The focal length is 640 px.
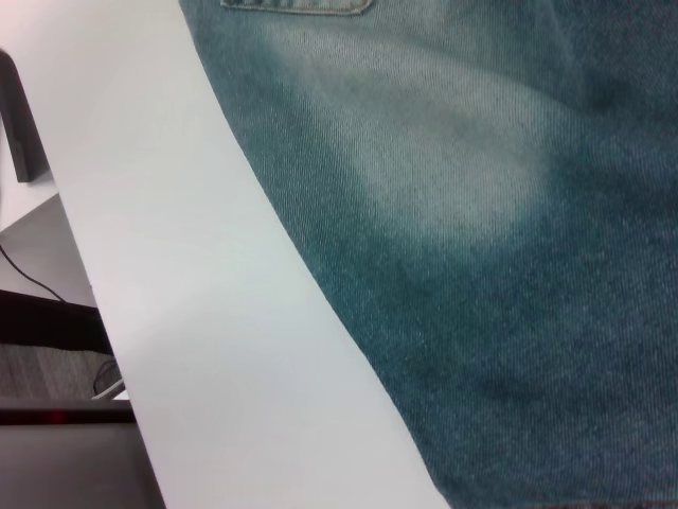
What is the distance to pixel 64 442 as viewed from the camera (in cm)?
51.8

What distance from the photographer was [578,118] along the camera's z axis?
220mm

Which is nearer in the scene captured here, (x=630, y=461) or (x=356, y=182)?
(x=630, y=461)

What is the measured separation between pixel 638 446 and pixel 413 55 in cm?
16.3

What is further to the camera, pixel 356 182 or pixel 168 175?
pixel 168 175

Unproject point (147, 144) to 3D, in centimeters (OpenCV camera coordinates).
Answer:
(-10.0, -5.6, 32.4)

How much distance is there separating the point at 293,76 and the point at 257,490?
174 mm

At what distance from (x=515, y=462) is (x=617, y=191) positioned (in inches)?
3.73

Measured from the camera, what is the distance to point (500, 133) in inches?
9.19

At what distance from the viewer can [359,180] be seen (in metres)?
0.26

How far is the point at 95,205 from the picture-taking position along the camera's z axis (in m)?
0.33

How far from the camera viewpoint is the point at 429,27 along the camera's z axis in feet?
0.88

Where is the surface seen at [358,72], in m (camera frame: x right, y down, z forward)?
(0.005, -0.077, 0.268)

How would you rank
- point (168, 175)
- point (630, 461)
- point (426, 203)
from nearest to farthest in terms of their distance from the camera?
point (630, 461), point (426, 203), point (168, 175)

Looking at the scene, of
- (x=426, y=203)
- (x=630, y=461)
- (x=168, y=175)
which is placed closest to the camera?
(x=630, y=461)

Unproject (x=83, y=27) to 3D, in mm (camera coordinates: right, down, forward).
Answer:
(-148, -130, 366)

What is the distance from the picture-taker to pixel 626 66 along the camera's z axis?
214 mm

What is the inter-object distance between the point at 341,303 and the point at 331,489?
0.07 meters

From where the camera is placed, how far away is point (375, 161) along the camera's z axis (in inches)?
10.07

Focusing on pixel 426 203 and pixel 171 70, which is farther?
pixel 171 70

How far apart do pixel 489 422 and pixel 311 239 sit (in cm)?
9.9

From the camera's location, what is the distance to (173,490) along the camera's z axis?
0.897ft

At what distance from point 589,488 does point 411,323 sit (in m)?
0.08
